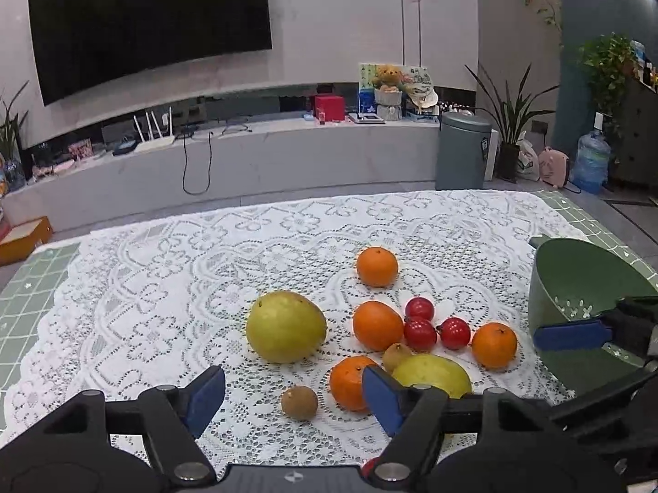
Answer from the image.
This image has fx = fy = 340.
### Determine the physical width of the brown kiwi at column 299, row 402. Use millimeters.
29

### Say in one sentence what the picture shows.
Robot grippers are in front of a lace-covered table with assorted fruit and a green colander on it, in a living room.

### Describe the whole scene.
A table covered with a white lace cloth holds a group of orange, red, brown and yellow-green fruits, with a green colander at the right. Black gripper arms with blue pads reach in from the bottom of the view. Behind the table is a living room with a large dark screen on the wall, a long low ledge and some potted plants.

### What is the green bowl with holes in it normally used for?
Rinsing and draining food

